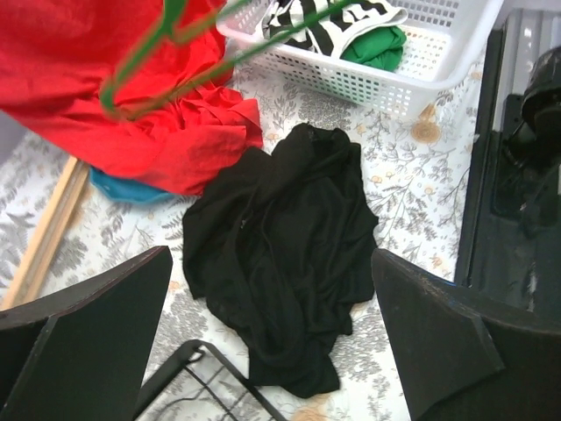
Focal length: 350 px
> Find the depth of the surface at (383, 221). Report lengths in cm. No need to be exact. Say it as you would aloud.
forty-four centimetres
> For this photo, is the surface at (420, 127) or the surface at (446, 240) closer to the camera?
the surface at (446, 240)
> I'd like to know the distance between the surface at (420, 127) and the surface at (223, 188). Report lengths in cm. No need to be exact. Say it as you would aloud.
twenty-nine centimetres
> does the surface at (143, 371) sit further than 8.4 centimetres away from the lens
yep
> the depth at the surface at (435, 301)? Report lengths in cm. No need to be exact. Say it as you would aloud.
nine centimetres
